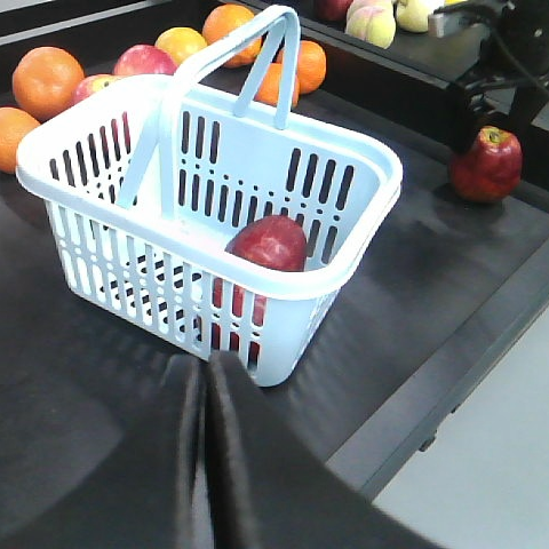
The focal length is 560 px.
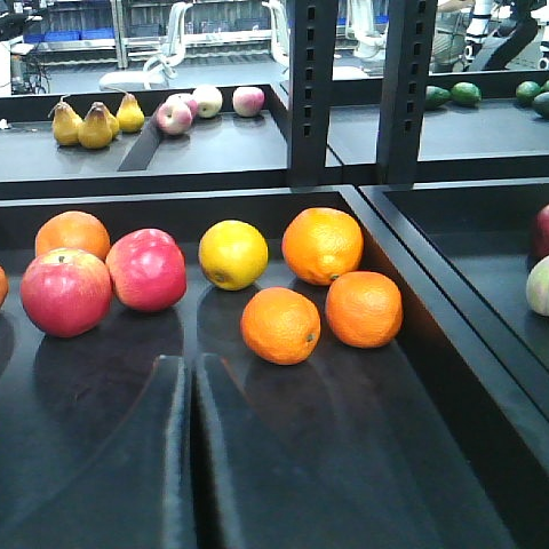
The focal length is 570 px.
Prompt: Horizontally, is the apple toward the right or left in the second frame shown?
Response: Left.

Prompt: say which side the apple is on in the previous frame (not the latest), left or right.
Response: Right.

